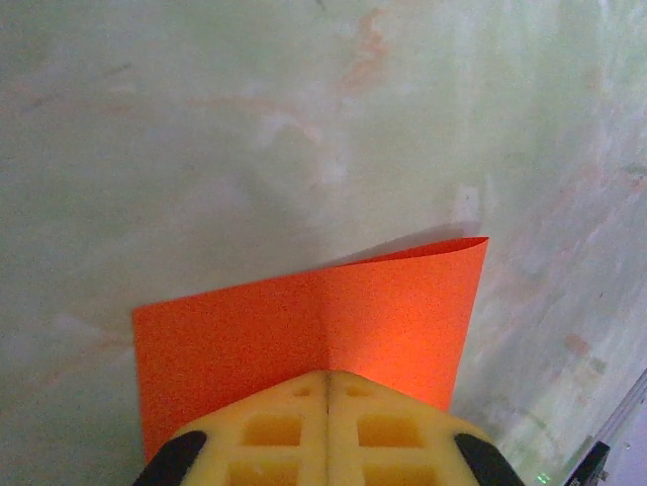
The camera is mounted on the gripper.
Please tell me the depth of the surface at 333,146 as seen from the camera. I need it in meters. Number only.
0.076
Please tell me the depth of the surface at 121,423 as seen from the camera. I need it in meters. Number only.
0.065
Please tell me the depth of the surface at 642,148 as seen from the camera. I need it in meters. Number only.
0.208
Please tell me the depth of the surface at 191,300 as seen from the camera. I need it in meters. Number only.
0.067
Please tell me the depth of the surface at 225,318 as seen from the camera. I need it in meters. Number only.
0.072
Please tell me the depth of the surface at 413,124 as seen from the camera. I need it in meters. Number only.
0.089
